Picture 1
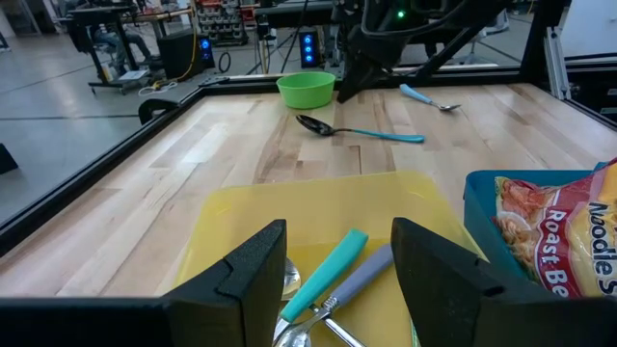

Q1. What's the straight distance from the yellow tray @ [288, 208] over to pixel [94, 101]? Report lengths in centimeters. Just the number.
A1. 465

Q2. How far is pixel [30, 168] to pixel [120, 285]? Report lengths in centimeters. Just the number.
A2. 307

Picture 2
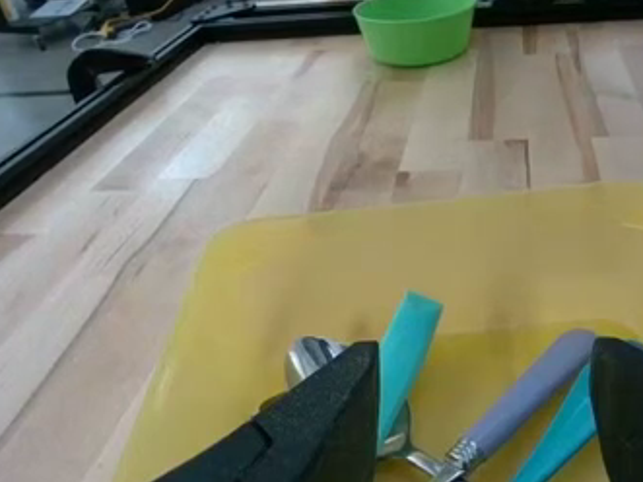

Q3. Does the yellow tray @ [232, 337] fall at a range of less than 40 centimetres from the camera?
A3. Yes.

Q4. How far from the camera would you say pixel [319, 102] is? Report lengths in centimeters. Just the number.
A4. 56

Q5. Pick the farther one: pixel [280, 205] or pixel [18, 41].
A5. pixel [18, 41]

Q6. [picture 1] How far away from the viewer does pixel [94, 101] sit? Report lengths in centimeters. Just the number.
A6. 391

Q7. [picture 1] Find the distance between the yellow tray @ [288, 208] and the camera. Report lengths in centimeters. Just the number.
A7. 27

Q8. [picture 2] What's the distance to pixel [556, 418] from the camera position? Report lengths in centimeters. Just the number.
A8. 22

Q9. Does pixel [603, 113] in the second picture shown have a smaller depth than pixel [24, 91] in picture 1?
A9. Yes.

